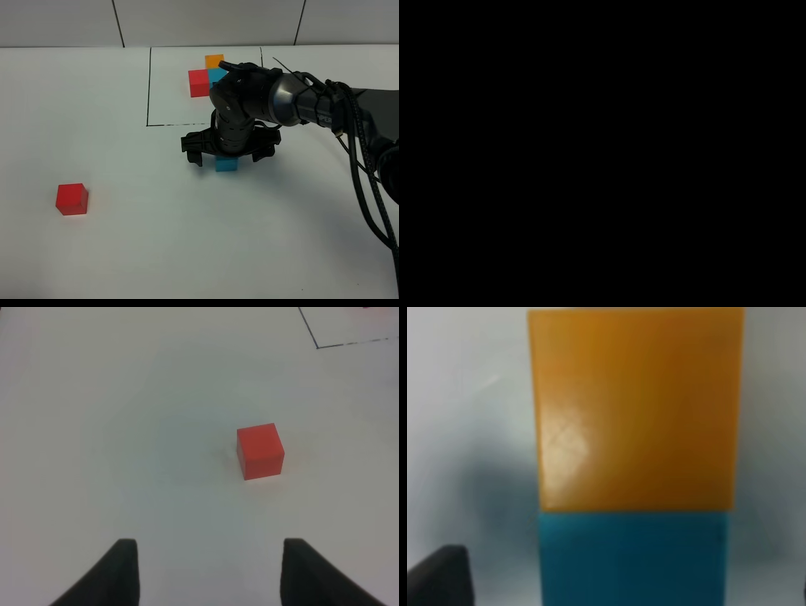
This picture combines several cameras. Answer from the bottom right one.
Please identify which of the orange block near <636, 406> and the blue block near <632, 566> is closest to the gripper fingertips.
[A] the orange block
[B] the blue block
Answer:
[B] the blue block
